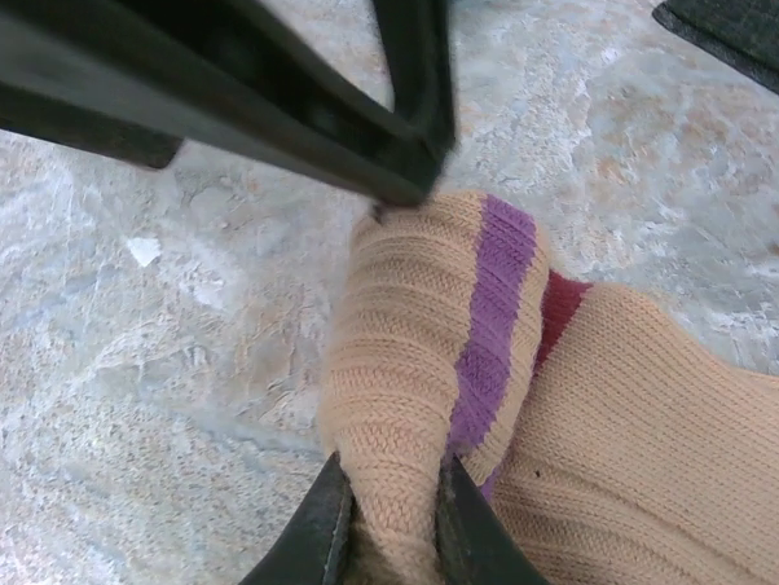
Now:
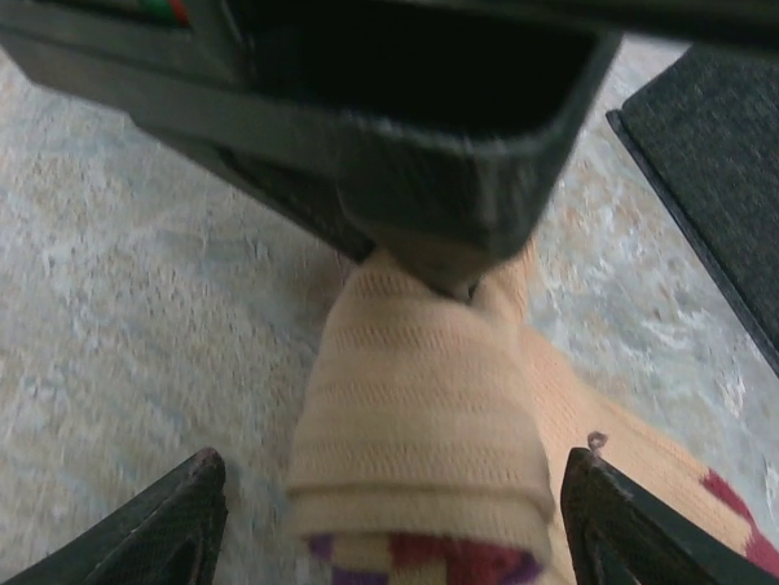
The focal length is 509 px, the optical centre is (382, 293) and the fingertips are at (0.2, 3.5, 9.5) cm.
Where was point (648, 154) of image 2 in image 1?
[724, 37]
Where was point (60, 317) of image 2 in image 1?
[11, 484]
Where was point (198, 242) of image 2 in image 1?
[135, 369]
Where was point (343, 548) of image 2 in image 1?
out of view
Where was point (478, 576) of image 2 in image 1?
out of view
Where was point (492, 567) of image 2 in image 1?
out of view
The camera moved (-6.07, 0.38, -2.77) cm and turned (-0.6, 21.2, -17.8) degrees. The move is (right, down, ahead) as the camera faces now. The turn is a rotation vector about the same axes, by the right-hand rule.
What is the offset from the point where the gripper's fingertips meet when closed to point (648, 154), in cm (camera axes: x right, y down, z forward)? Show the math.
Same point in image 1: (724, 37)
Lens distortion: small
With the camera's turn undone = (724, 37) rotated by (0.6, -21.2, 17.8) degrees = (549, 146)
Shift in x = 549 - 648 = -99 px
Pixels from centre = 549 - 382 = 167 px
Depth = (focal length · move right - pixels from centre · move ahead) / shift = (509 · (-6.07) - 167 · (-2.77)) / (-99) = (-3089.63 - (-462.59)) / (-99) = -2627.04 / (-99) = 26.5 cm
Right of the camera ≈ 14.0 cm
Down from the camera ≈ -7.3 cm
From the fingertips = (right, down, depth) - fingertips = (14.0, -7.3, 26.5) - (0.2, 3.5, 9.5) = (13.8, -10.8, 17.0) cm
If I closed now, would that point be between the fingertips? no
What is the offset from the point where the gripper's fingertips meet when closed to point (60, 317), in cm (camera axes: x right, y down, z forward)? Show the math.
Same point in image 1: (11, 484)
Lens distortion: small
With the camera's turn undone = (11, 484) rotated by (0.6, -21.2, 17.8) degrees = (-483, 351)
Shift in x = -483 - 60 = -543 px
Pixels from centre = -483 - 382 = -865 px
Depth = (focal length · move right - pixels from centre · move ahead) / shift = (509 · (-6.07) - (-865) · (-2.77)) / (-543) = (-3089.63 - 2396.05) / (-543) = -5485.68 / (-543) = 10.1 cm
Right of the camera = (x - centre x) · depth / focal length = (60 - 382) · 10.1 / 509 = -6.4 cm
Down from the camera = (y - centre y) · depth / focal length = (317 - 293) · 10.1 / 509 = 0.5 cm
From the fingertips = (right, down, depth) - fingertips = (-6.4, 0.5, 10.1) - (0.2, 3.5, 9.5) = (-6.6, -3.0, 0.6) cm
If I closed now, would that point be between the fingertips? no
